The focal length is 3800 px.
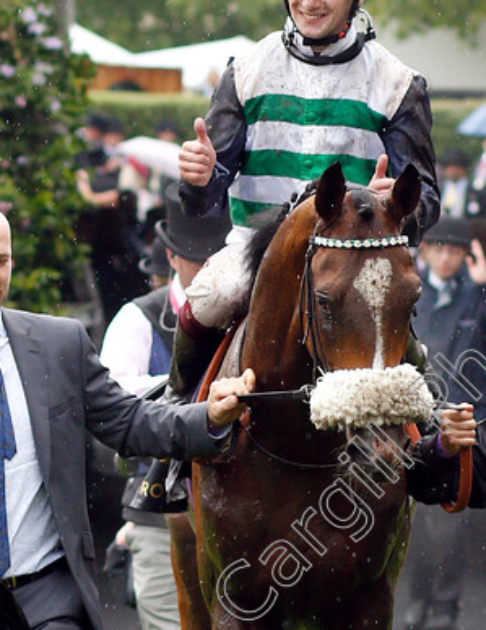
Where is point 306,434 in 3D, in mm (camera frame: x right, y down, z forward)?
(156, 294, 9347)

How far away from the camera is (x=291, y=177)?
10.1 m

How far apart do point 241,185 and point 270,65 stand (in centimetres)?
43

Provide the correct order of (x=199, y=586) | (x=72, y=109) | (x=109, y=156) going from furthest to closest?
(x=109, y=156) > (x=72, y=109) > (x=199, y=586)

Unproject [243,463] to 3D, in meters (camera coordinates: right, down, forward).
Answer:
(0.00, 0.38, 9.66)

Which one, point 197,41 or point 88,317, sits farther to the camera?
point 197,41

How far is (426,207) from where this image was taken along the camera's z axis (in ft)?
31.2

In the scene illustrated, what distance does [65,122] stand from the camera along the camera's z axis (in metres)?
21.3

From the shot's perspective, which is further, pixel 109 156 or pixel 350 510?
pixel 109 156

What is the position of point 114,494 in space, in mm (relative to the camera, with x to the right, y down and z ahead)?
(-770, 1077, 22775)

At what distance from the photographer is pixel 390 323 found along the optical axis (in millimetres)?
8464

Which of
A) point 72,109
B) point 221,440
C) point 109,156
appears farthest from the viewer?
point 109,156

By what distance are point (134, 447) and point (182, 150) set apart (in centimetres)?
76

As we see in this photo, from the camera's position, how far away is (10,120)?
68.7 ft

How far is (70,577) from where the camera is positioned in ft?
30.6

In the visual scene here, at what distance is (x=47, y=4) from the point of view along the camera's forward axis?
2112 cm

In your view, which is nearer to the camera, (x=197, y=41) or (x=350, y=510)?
(x=350, y=510)

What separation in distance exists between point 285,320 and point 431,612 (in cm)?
1172

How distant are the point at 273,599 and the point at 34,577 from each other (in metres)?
0.73

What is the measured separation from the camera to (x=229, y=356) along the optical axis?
9.91 metres

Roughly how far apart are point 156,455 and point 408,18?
49.2 metres

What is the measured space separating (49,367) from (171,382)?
1.42 m

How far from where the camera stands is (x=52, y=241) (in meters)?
21.1
